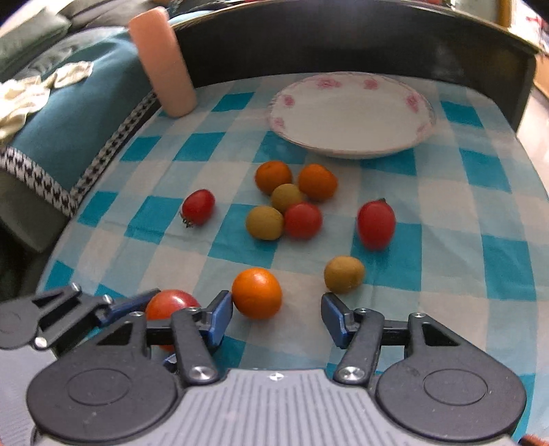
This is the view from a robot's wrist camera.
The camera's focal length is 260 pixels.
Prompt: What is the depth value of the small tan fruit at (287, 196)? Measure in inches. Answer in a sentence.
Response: The z-distance from the camera to the small tan fruit at (287, 196) is 7.9 inches.

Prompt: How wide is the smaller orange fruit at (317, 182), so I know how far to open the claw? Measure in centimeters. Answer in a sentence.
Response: To grasp the smaller orange fruit at (317, 182), the gripper must open about 3.3 centimeters.

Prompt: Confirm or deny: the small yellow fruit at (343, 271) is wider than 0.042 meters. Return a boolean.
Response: False

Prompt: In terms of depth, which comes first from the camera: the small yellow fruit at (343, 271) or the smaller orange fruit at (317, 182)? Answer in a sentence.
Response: Looking at the small yellow fruit at (343, 271) and the smaller orange fruit at (317, 182), what sits nearer the lens is the small yellow fruit.

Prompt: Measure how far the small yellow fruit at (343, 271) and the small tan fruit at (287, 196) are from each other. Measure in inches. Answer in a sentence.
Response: The direct distance between the small yellow fruit at (343, 271) and the small tan fruit at (287, 196) works out to 3.1 inches.

